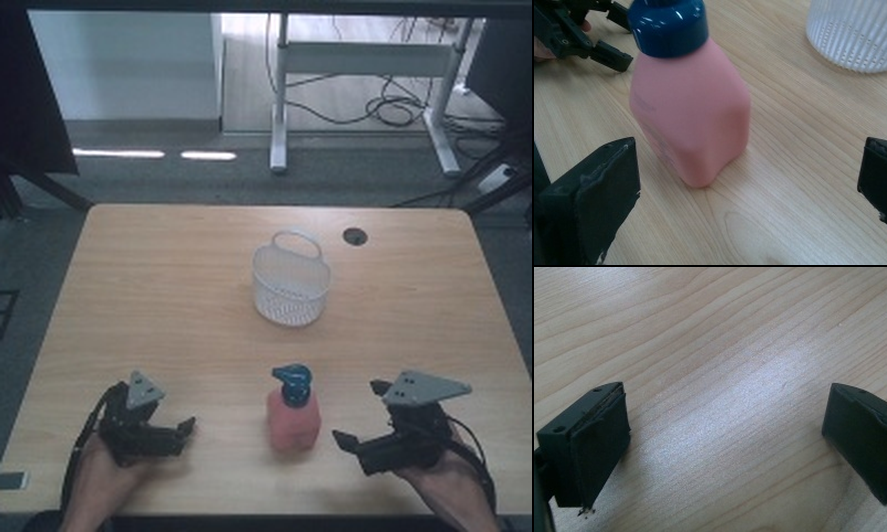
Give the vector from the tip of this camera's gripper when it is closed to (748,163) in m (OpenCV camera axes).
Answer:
(0.016, 0.020, 0.092)

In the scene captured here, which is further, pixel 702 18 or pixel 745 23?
pixel 745 23

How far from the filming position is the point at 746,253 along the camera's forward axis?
0.538ft

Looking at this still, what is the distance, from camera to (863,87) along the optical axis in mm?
240

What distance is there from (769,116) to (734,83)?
10.0cm

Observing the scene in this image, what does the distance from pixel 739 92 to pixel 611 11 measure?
0.262 m

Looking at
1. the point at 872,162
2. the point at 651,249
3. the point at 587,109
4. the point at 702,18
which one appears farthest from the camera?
the point at 587,109

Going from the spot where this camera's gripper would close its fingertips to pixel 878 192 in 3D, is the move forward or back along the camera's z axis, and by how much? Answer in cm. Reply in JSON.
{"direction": "back", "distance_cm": 3.4}

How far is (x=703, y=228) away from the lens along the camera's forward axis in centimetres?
17.7

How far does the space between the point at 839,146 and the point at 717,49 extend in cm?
14.3

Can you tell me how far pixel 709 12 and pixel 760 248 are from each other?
325 millimetres

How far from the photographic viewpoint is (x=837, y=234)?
0.536 ft

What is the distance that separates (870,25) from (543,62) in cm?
37.7

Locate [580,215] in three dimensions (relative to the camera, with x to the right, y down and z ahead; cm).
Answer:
(-3.1, 2.0, 6.0)

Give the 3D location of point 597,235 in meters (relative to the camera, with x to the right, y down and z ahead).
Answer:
(-0.031, 0.028, 0.067)

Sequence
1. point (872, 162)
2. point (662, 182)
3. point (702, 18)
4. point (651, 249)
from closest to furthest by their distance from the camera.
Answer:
point (872, 162) → point (702, 18) → point (651, 249) → point (662, 182)

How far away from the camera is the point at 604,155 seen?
0.254 ft

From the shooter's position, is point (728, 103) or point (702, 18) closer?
point (702, 18)

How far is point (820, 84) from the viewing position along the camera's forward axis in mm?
248

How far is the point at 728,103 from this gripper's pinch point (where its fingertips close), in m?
0.040

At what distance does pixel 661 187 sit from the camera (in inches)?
7.90

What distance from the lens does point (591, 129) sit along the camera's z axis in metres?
0.246

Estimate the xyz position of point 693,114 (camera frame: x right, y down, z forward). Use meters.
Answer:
(-0.009, -0.010, 0.133)

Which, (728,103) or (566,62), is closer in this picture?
(728,103)

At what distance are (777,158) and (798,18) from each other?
0.756 ft

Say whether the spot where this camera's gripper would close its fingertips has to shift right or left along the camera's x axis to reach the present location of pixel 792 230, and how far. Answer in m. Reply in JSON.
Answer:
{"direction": "right", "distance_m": 0.043}

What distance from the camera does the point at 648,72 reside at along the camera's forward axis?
0.411 ft
